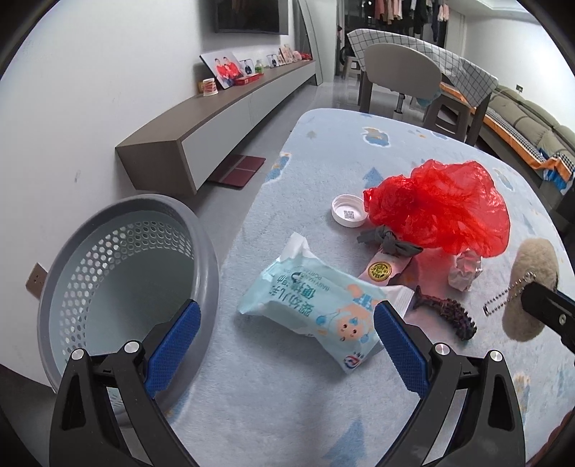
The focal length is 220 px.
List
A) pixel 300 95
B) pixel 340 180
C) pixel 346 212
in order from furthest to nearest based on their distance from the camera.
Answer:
pixel 300 95
pixel 340 180
pixel 346 212

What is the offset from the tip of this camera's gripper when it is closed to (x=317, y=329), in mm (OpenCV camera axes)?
(19, 21, 1)

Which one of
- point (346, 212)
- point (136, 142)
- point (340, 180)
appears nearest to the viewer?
point (346, 212)

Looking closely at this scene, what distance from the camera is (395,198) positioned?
0.167 metres

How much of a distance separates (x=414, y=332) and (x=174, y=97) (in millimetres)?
1098

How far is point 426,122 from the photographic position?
113.7 cm

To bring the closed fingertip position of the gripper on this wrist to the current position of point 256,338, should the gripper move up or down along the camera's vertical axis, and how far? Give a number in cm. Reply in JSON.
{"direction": "down", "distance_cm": 3.8}

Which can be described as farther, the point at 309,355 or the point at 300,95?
the point at 300,95

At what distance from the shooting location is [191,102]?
76.4cm

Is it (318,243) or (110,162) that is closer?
(318,243)

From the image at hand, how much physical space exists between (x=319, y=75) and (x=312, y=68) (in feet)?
1.753

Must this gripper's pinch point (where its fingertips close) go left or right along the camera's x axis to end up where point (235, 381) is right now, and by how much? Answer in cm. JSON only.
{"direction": "left", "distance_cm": 3.7}

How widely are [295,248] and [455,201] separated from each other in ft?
0.438

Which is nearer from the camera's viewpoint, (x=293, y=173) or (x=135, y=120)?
(x=293, y=173)

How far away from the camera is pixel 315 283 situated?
13.4 cm

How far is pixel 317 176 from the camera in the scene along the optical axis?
0.275 metres

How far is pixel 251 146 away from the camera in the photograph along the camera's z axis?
119.8 cm

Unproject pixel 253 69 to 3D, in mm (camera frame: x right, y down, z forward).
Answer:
(-229, -1140, 1132)

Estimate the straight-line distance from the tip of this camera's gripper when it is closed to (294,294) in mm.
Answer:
5

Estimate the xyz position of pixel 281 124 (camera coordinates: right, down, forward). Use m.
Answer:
(-0.051, -0.825, 1.421)

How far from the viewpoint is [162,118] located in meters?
0.658

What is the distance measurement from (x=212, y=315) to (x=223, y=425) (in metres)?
0.085

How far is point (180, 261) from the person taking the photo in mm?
294

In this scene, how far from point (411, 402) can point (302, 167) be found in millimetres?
292

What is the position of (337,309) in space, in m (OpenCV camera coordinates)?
(0.030, 0.042, 0.127)

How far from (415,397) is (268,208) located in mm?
228

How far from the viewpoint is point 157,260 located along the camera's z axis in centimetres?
29.7
